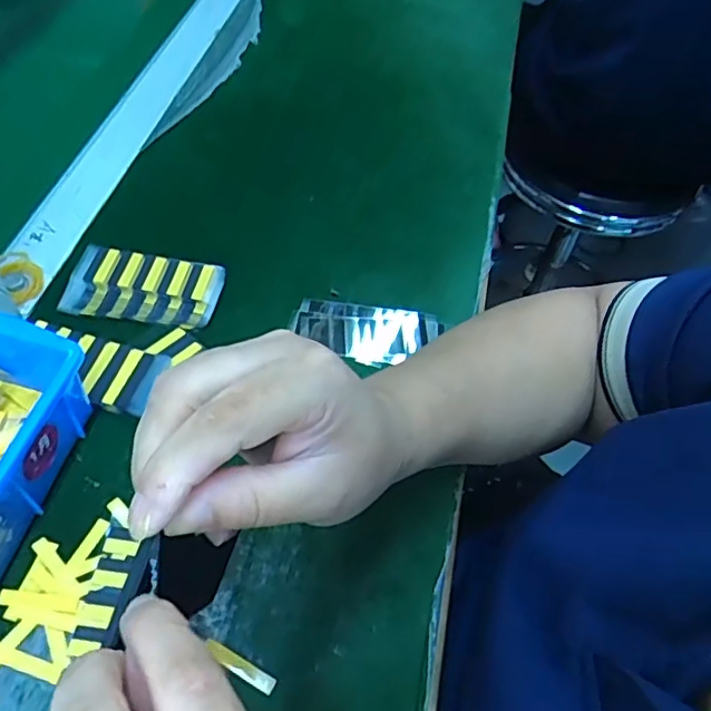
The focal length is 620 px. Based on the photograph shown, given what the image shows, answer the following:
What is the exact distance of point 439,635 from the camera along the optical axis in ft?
1.047

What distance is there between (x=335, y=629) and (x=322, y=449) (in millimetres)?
148

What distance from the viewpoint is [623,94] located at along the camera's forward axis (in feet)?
2.805

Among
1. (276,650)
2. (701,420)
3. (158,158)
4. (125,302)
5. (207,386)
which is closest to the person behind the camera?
(207,386)

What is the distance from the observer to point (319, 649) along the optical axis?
1.028 ft

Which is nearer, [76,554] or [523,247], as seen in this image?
[76,554]

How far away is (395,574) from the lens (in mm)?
334

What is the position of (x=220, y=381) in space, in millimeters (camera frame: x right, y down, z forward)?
(-44, 8, 202)

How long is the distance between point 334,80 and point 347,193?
15.0cm

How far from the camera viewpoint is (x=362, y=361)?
417 millimetres

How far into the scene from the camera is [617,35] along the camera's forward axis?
761 mm

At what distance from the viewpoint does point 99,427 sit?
0.371 metres

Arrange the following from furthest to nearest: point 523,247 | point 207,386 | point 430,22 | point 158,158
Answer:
point 523,247
point 430,22
point 158,158
point 207,386

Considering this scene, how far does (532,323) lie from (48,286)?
1.042 ft

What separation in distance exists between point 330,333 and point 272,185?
6.18 inches

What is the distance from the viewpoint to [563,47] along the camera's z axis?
797mm

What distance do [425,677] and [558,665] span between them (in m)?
0.090

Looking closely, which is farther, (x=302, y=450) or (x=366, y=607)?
(x=366, y=607)

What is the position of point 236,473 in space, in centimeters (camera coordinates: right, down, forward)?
(-3.8, 3.8, 20.2)

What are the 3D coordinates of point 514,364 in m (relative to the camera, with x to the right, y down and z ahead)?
(0.083, 0.005, 0.325)

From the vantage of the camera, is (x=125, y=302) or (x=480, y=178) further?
(x=480, y=178)

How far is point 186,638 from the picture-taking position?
16.4cm

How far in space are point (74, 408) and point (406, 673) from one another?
232mm
